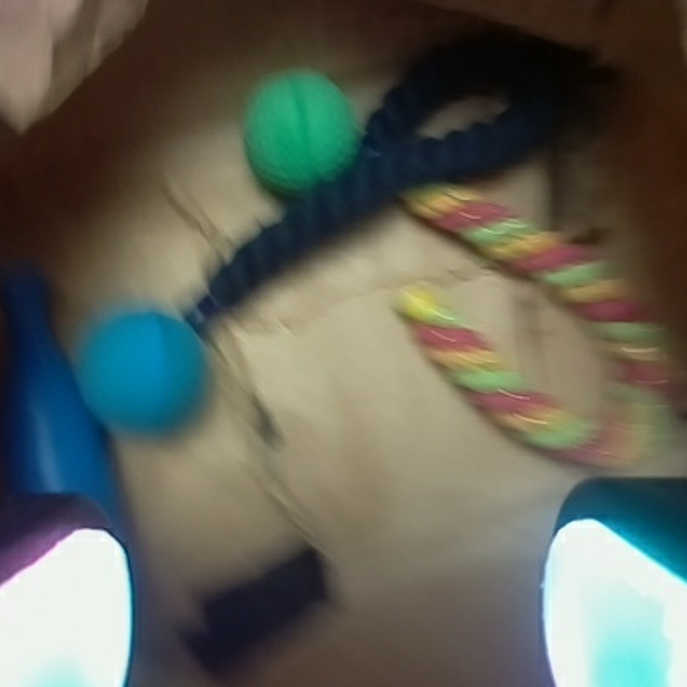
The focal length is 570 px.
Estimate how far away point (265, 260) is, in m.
0.186
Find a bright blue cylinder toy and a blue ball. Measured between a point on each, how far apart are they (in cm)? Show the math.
Bright blue cylinder toy: pixel (57, 452), depth ≈ 16.1 cm
Blue ball: pixel (139, 366), depth ≈ 15.7 cm
Difference across the image ≈ 3.6 cm
Depth difference = 16.1 − 15.7 = 0.4 cm
Total distance = √(difference across the image² + depth difference²) = √(3.6² + 0.4²) = 3.6 cm
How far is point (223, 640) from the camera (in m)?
0.180
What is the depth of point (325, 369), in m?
0.193
